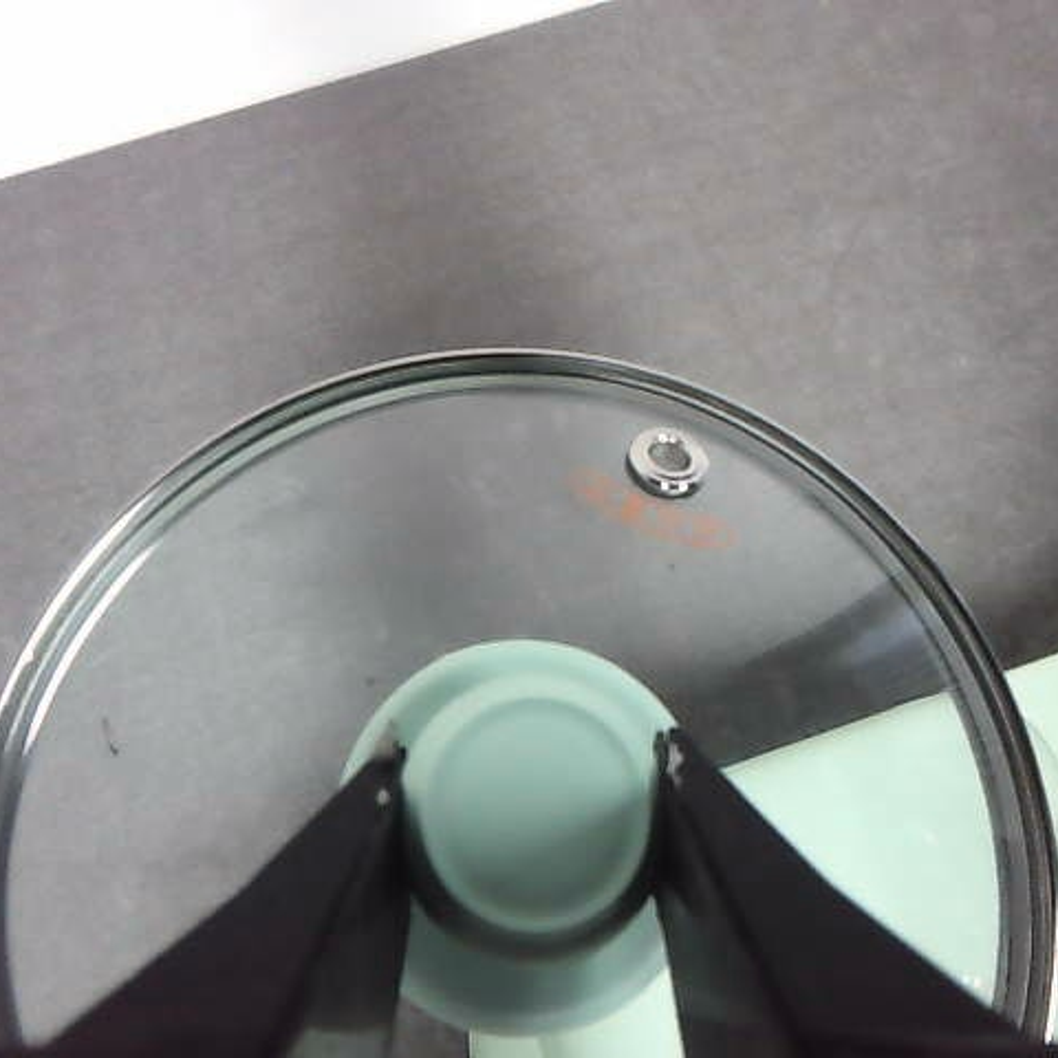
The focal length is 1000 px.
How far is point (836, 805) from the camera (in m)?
0.25
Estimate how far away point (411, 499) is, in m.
0.17
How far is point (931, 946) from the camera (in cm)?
14.5
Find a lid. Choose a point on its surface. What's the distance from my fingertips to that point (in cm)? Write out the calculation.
Where the fingertips would meet: pixel (540, 770), depth ≈ 12.3 cm
Lid: pixel (424, 508), depth ≈ 16.9 cm
Forward = object depth - fingertip depth = 16.9 - 12.3 = 4.6 cm
Right of the fingertips ≈ -1.9 cm
Down from the fingertips ≈ -3.3 cm
Straight-line distance = sqrt(forward^2 + right^2 + down^2) = sqrt(4.6^2 + (-1.9)^2 + (-3.3)^2) = 6.0 cm
